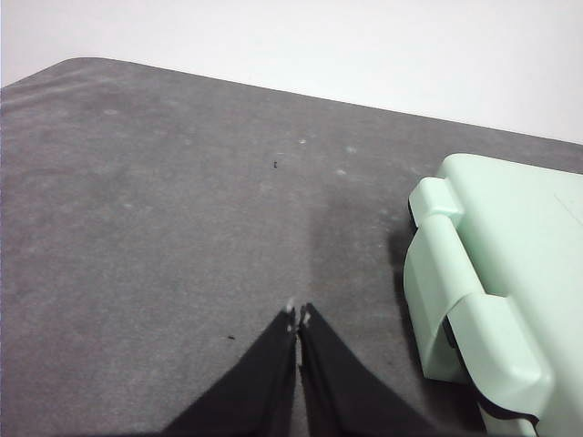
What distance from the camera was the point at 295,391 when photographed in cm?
23.4

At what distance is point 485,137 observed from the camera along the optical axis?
2.142 feet

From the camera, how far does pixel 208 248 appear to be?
325mm

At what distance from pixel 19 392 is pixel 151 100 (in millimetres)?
441

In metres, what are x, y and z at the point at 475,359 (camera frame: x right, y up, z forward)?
(0.079, -0.063, 0.186)

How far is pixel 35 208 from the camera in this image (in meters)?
0.332

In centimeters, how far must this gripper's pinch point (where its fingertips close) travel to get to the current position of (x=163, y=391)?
13.8

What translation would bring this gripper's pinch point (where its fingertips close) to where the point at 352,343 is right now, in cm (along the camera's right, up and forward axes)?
(3.4, -5.2, 14.6)

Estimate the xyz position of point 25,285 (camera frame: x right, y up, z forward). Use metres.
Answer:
(-0.175, -0.043, 0.266)

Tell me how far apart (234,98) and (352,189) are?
28.5cm

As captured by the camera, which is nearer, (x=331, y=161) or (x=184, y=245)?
(x=184, y=245)

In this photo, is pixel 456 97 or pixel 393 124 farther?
pixel 456 97

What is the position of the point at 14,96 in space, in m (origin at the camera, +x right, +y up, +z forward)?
(-0.343, 0.147, 0.500)

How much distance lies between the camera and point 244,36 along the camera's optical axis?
0.656 metres

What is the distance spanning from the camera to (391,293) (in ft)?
1.035

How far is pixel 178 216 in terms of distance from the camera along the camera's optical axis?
1.163 ft

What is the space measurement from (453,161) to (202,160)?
255mm

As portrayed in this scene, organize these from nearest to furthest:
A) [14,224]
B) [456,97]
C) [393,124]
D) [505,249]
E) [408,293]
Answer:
[505,249] → [408,293] → [14,224] → [393,124] → [456,97]

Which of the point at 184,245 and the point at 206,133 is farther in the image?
the point at 206,133

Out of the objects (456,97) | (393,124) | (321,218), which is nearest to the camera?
(321,218)

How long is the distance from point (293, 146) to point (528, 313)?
1.208 ft

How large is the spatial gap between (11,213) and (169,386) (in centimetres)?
20.4

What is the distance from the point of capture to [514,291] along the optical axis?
0.205 m

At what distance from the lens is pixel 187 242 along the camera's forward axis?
327 millimetres

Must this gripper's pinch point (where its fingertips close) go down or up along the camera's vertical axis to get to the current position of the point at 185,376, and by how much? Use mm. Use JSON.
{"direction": "down", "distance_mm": 58}

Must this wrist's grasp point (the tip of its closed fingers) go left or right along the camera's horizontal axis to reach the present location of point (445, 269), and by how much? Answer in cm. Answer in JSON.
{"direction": "right", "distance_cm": 8.2}

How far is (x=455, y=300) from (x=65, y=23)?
28.34 inches
